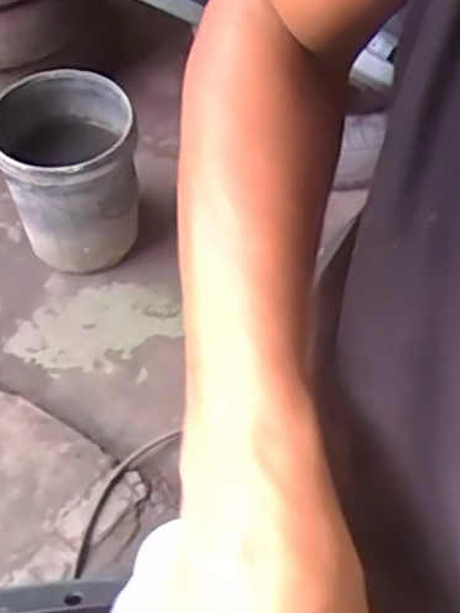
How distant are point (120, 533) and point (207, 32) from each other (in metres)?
1.11

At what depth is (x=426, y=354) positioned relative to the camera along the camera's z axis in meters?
0.27

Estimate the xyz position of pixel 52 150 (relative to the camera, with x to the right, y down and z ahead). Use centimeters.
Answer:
(-38.0, -33.3, 153.9)

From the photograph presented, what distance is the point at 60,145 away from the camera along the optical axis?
5.087ft

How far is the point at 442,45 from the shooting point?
21.6 centimetres

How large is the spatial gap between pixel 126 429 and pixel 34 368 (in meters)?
0.27

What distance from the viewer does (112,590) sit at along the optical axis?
1.22 meters

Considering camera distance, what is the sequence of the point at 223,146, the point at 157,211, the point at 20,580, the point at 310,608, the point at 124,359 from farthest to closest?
1. the point at 157,211
2. the point at 124,359
3. the point at 20,580
4. the point at 223,146
5. the point at 310,608

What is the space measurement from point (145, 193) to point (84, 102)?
1.011 ft

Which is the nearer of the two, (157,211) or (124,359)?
(124,359)

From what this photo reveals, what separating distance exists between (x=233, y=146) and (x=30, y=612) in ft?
3.51

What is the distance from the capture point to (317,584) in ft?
0.83

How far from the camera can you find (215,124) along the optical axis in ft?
1.10

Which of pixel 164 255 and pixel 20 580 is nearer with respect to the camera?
pixel 20 580

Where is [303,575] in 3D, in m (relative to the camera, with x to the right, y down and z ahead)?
(0.026, 0.095, 0.254)

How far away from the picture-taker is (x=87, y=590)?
1205 millimetres

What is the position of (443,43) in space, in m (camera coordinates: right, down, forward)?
(0.062, -0.076, 0.215)

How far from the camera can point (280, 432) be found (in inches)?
10.85

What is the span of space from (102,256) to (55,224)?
0.14 m

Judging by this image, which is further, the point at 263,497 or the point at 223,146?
the point at 223,146

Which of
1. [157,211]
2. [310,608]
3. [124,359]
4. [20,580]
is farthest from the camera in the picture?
[157,211]

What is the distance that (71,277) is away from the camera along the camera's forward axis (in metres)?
1.66

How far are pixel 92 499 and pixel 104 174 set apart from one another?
626 millimetres
